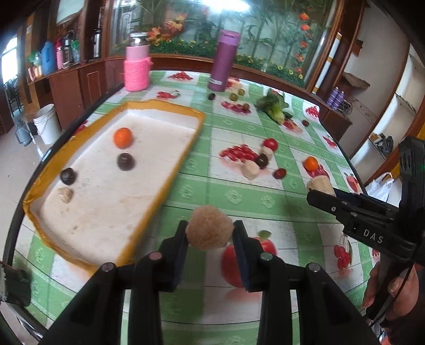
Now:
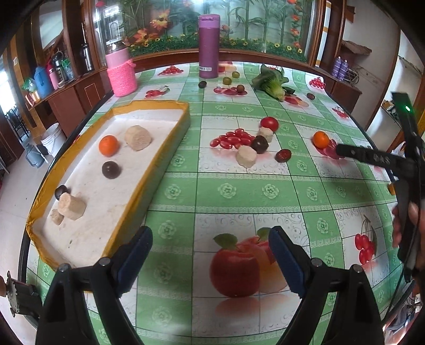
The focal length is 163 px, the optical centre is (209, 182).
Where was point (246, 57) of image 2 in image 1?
[249, 74]
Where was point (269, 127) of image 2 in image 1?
[270, 147]
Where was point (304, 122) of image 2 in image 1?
[297, 146]
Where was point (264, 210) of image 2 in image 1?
[263, 216]
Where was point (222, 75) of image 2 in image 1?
[228, 90]
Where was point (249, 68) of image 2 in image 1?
[253, 88]
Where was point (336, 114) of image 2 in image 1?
[326, 142]
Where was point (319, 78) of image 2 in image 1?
[315, 107]
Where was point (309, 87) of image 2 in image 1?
[305, 114]
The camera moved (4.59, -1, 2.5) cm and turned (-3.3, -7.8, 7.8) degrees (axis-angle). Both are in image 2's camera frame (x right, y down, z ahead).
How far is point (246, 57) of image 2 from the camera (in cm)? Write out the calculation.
In image 1: (249, 74)
Lens distortion: too large to triangulate
Depth by eye ≈ 92.0 cm
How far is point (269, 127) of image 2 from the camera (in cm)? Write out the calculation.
In image 1: (270, 147)
Lens distortion: too large to triangulate
Depth by eye ≈ 25.7 cm
